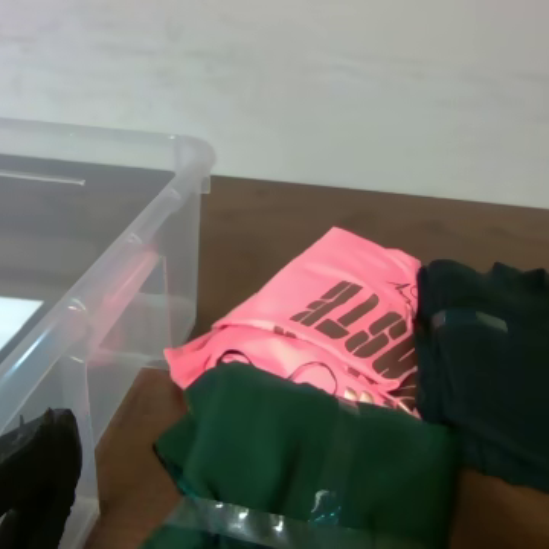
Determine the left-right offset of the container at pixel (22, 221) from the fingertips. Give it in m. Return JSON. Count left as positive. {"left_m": 0.252}
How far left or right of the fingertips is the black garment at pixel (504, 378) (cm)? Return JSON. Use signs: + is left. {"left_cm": -11.0}
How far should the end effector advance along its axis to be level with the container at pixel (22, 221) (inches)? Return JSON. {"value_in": 12.3}
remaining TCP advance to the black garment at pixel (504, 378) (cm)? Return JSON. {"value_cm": 18.1}
